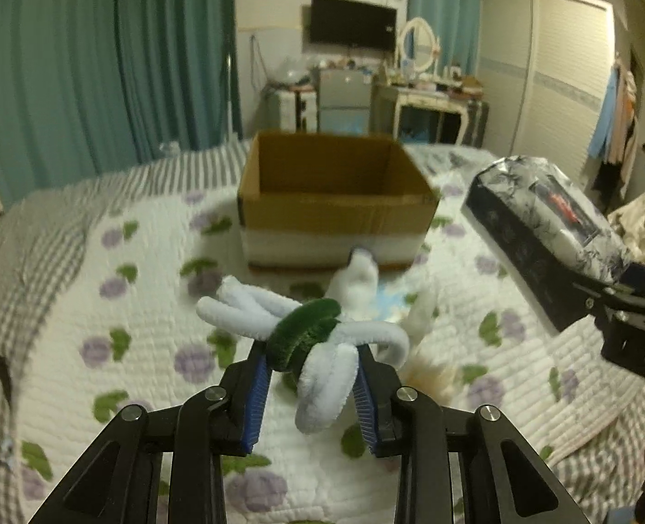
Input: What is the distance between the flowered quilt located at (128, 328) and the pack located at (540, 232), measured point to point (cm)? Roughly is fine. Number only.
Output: 38
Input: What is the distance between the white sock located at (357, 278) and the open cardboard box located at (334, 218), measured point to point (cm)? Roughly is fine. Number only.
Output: 6
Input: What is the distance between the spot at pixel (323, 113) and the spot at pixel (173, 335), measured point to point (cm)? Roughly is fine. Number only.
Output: 184
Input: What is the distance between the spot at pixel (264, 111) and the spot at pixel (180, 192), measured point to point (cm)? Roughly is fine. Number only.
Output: 183
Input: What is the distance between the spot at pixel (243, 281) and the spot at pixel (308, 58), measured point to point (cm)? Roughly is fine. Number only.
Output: 208
